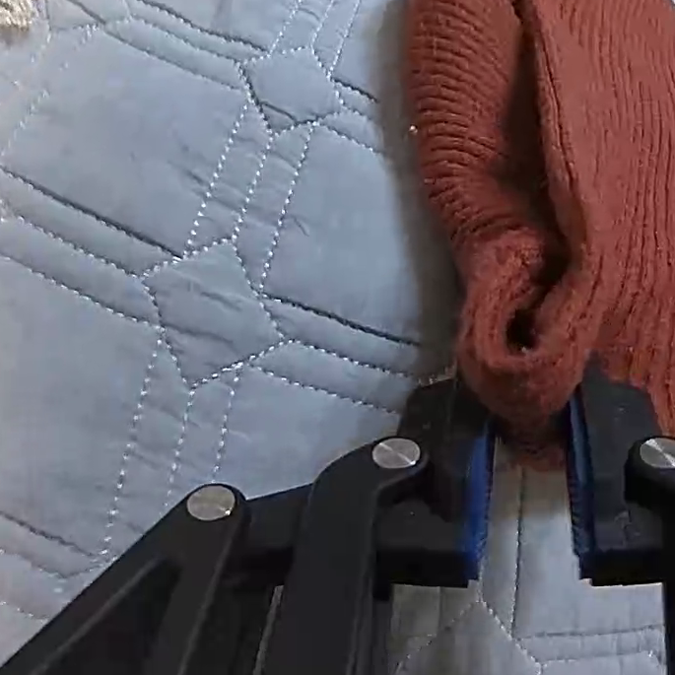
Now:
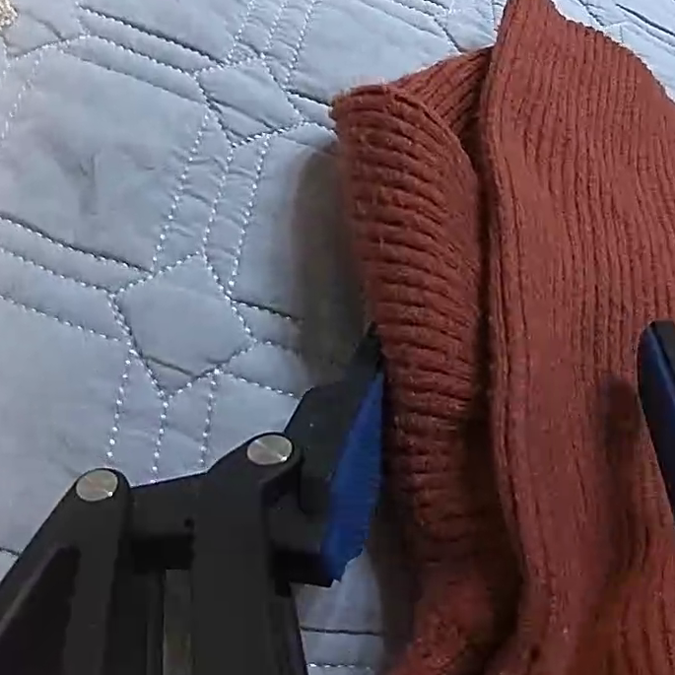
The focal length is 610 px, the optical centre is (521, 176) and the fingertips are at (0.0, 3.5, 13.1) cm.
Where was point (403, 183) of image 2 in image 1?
[468, 11]
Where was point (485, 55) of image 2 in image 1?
out of view
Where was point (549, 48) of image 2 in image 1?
out of view
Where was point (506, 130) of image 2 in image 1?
[547, 0]
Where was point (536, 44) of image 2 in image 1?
out of view
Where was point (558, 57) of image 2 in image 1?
out of view
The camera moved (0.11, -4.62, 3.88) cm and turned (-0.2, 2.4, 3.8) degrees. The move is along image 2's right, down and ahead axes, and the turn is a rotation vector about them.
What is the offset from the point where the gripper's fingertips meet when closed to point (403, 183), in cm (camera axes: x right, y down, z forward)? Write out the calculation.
In image 1: (468, 11)
Lens distortion: small
With the camera's turn undone = (468, 11) rotated by (0.2, -2.4, -3.8) degrees = (431, 13)
Parallax in y = 13 - 183 = -170 px
Pixels from centre = 13 - 176 = -163 px
Depth = (focal length * move down - pixels from centre * move ahead) / parallax = (610 * (-4.62) - (-163) * 3.88) / (-170) = (-2818.2 - (-632.44)) / (-170) = -2185.76 / (-170) = 12.9 cm
Right of the camera = (x - centre x) * depth / focal length = (403 - 521) * 12.9 / 610 = -2.5 cm
Down from the camera = (y - centre y) * depth / focal length = (183 - 176) * 12.9 / 610 = 0.1 cm
From the fingertips = (right, down, depth) - fingertips = (-2.5, 0.1, 12.9) - (0.0, 3.5, 13.1) = (-2.5, -3.4, -0.2) cm
Between the fingers? no
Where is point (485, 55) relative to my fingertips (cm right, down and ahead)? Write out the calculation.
In image 1: out of view, so can't triangulate
Depth ~ 17.7 cm
Right of the camera = (x - centre x) * depth / focal length = (485 - 521) * 17.7 / 610 = -1.0 cm
Down from the camera = (y - centre y) * depth / focal length = (55 - 176) * 17.7 / 610 = -3.5 cm
From the fingertips = (right, down, depth) - fingertips = (-1.0, -3.5, 17.7) - (0.0, 3.5, 13.1) = (-1.0, -7.0, 4.6) cm
Between the fingers? no
